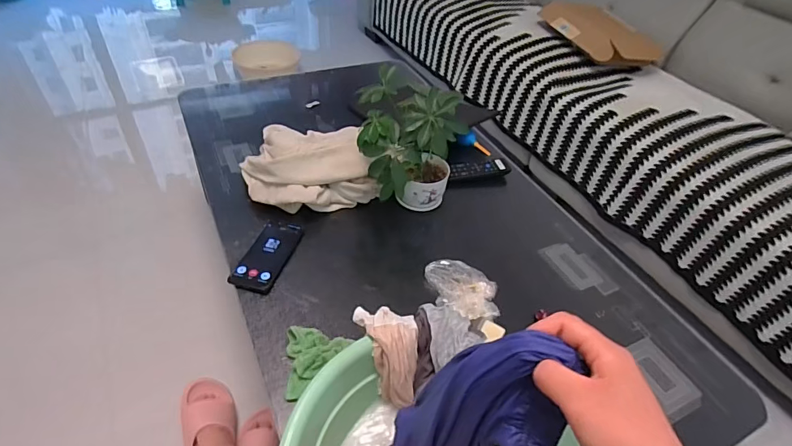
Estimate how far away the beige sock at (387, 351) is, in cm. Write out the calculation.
Edge pixels: (361, 306), (398, 408)
Actual span across the line of sight ≈ 14.3 cm
Span in pixels = sqrt((398 - 361)^2 + (408 - 306)^2) = 109 px
Focal length ≈ 440 px
Depth = focal length * actual span / span in pixels = 440 * 14.3 / 109 = 57.7 cm
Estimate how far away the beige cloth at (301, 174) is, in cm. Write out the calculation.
Edge pixels: (239, 164), (370, 163)
Actual span across the line of sight ≈ 27.2 cm
Span in pixels = sqrt((370 - 239)^2 + (164 - 163)^2) = 131 px
Depth = focal length * actual span / span in pixels = 440 * 27.2 / 131 = 91.4 cm
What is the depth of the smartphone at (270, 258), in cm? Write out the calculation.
Edge pixels: (288, 224), (246, 290)
Actual span across the line of sight ≈ 14.2 cm
Span in pixels = sqrt((288 - 246)^2 + (290 - 224)^2) = 78 px
Depth = focal length * actual span / span in pixels = 440 * 14.2 / 78 = 80.1 cm
